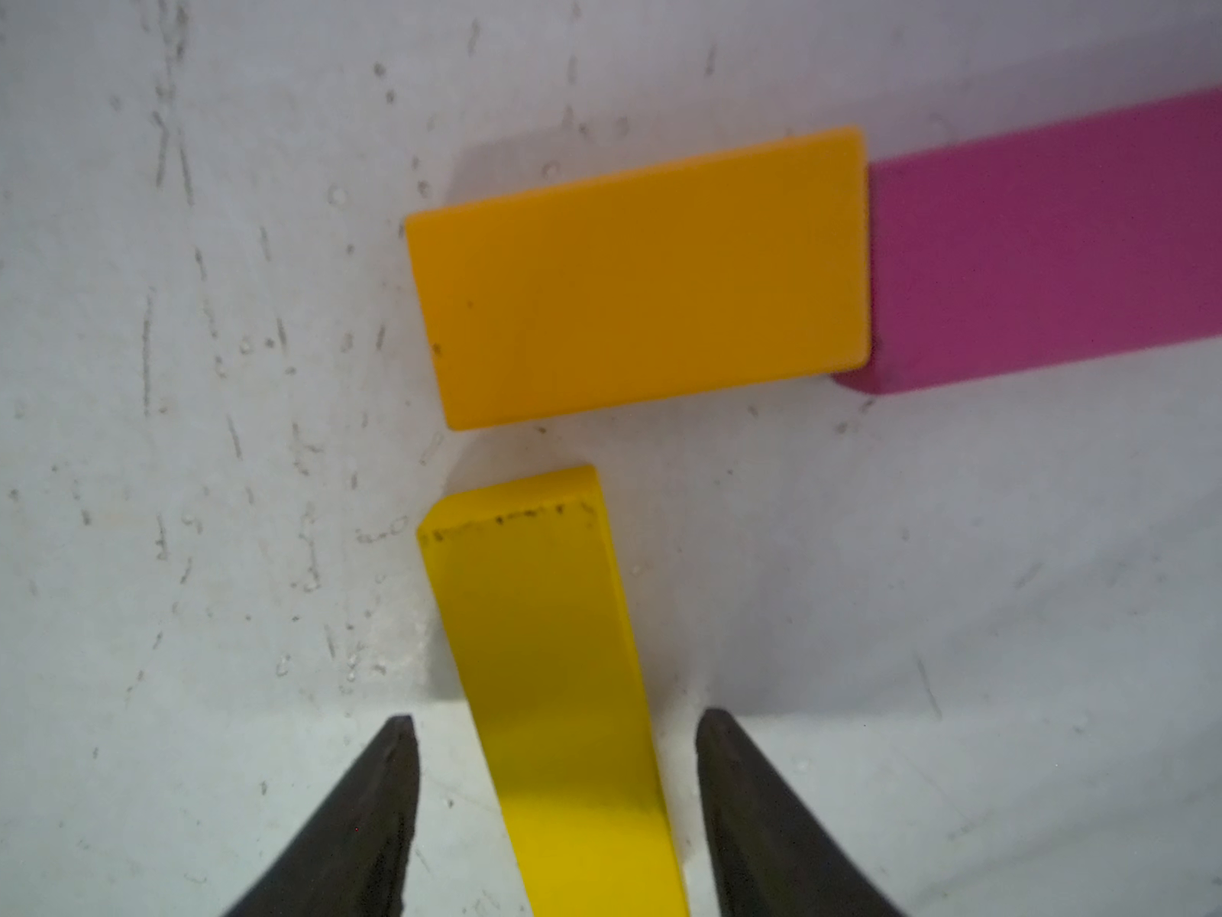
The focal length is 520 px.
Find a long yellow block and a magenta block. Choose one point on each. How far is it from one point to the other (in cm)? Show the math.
Long yellow block: pixel (543, 675), depth ≈ 8.7 cm
Magenta block: pixel (1084, 229), depth ≈ 6.6 cm
Difference across the image ≈ 9.3 cm
Depth difference = 8.7 - 6.6 = 2.1 cm
Total distance = sqrt(difference across the image^2 + depth difference^2) = sqrt(9.3^2 + 2.1^2) = 9.5 cm
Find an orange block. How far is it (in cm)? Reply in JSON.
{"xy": [638, 277], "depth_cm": 7.0}
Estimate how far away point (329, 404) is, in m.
0.092
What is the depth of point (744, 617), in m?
0.098
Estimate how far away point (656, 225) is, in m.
0.068
